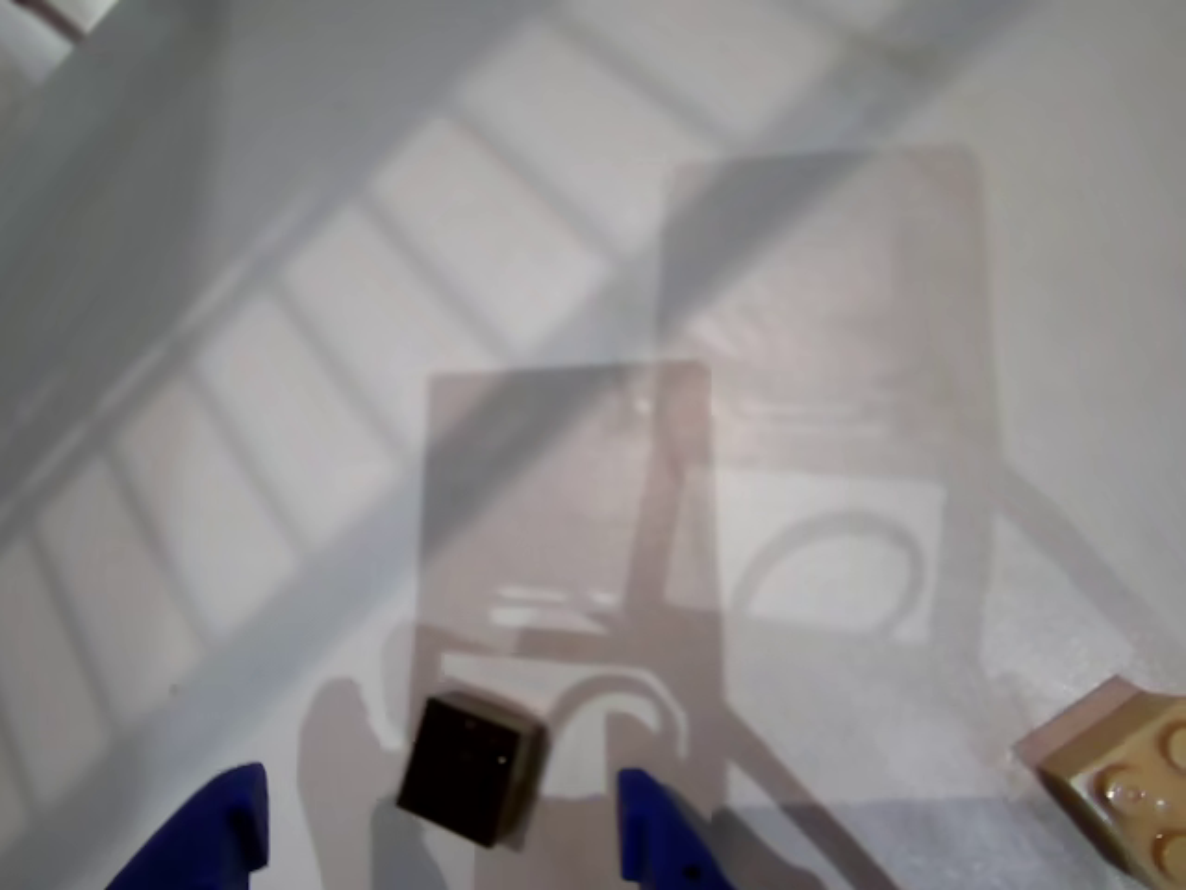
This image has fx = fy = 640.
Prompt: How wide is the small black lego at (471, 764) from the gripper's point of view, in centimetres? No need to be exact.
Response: To grasp the small black lego at (471, 764), the gripper must open about 2 centimetres.

